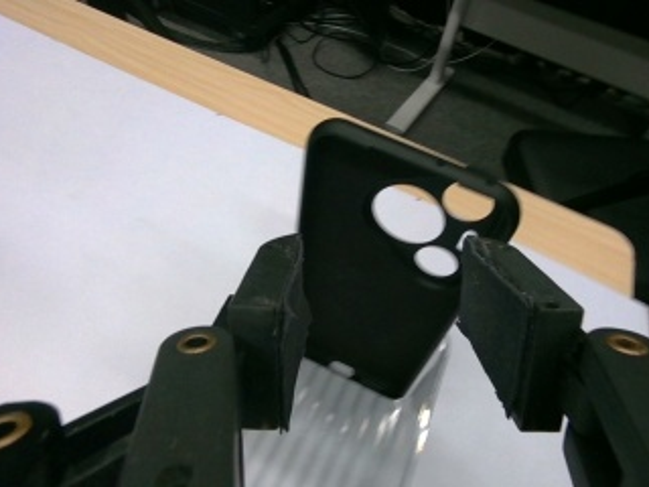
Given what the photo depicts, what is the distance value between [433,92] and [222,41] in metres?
0.802

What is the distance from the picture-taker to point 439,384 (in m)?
0.271

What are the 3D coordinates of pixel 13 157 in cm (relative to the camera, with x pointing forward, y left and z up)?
(35.0, 24.0, 6.7)

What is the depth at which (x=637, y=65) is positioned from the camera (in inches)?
49.84

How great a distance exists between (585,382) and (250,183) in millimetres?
317

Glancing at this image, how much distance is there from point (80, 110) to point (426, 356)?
0.359m

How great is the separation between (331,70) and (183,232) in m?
1.469

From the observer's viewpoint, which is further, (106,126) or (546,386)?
(106,126)

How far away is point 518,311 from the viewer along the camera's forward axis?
74 millimetres

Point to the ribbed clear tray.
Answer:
(364, 427)

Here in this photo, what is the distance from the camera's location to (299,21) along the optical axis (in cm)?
179.1

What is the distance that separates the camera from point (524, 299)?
2.85 inches

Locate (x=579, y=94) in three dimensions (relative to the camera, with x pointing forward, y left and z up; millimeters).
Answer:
(1737, -1040, 609)

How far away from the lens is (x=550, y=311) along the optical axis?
6.9 cm

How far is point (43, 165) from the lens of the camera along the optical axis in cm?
34.8

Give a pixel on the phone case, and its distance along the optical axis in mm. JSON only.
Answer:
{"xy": [374, 283], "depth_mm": 198}

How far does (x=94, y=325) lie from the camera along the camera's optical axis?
10.74 inches

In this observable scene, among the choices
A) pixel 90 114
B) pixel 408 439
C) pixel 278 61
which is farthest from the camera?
pixel 278 61

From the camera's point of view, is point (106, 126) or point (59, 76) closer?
point (106, 126)
